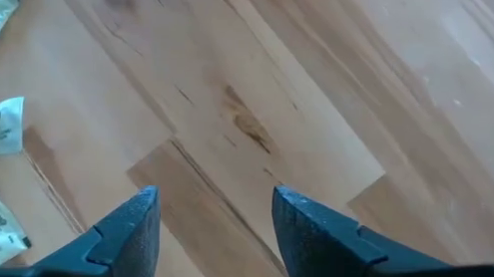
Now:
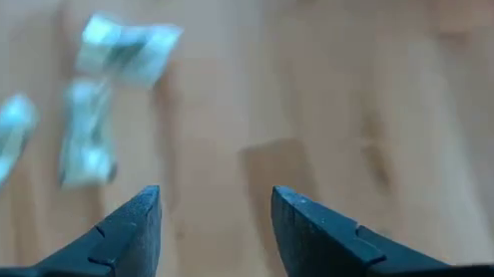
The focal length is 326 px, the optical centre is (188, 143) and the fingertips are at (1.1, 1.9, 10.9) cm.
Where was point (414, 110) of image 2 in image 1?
[261, 68]
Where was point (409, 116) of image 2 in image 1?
[259, 75]
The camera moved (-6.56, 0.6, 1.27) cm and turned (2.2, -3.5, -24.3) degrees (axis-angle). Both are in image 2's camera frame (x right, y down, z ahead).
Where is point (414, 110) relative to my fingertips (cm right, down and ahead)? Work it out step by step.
Match in image 1: (261, 68)
Lens distortion: small
Without the rotation = (261, 68) rotated by (-2.2, 3.5, 24.3) degrees = (303, 121)
Parallax in x = 303 - 414 = -111 px
Pixels from centre = 303 - 188 = 115 px
Depth = (focal length * move right - pixels from centre * move ahead) / parallax = (326 * (-6.56) - 115 * 1.27) / (-111) = (-2138.56 - 146.05) / (-111) = -2284.61 / (-111) = 20.6 cm
Right of the camera ≈ 14.5 cm
Down from the camera ≈ -2.1 cm
From the fingertips = (right, down, depth) - fingertips = (14.5, -2.1, 20.6) - (1.1, 1.9, 10.9) = (13.4, -4.0, 9.7) cm
Would the fingertips close on that exact spot? no
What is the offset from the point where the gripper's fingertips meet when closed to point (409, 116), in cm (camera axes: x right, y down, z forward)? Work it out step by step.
Match in image 1: (259, 75)
Lens distortion: small
Without the rotation = (259, 75) rotated by (-2.2, 3.5, 24.3) degrees = (299, 126)
Parallax in x = 299 - 409 = -110 px
Pixels from centre = 299 - 188 = 111 px
Depth = (focal length * move right - pixels from centre * move ahead) / parallax = (326 * (-6.56) - 111 * 1.27) / (-110) = (-2138.56 - 140.97) / (-110) = -2279.53 / (-110) = 20.7 cm
Right of the camera ≈ 14.2 cm
Down from the camera ≈ -1.7 cm
From the fingertips = (right, down, depth) - fingertips = (14.2, -1.7, 20.7) - (1.1, 1.9, 10.9) = (13.1, -3.6, 9.8) cm
Would the fingertips close on that exact spot? no
